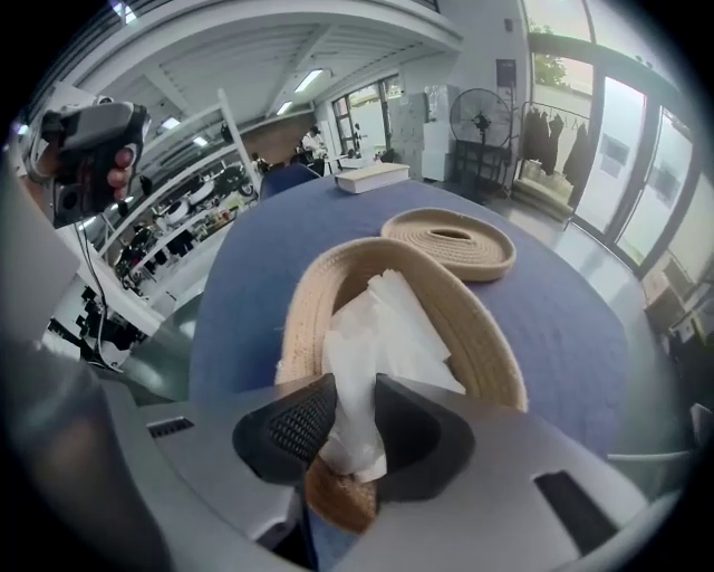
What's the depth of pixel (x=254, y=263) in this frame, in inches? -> 16.5 inches
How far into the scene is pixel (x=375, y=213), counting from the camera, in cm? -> 46.7 centimeters
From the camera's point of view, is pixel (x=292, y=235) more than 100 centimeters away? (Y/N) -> N
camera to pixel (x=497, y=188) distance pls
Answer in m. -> 2.776 meters
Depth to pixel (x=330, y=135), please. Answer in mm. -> 6013 millimeters
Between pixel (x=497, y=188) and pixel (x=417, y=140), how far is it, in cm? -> 229.4 centimeters
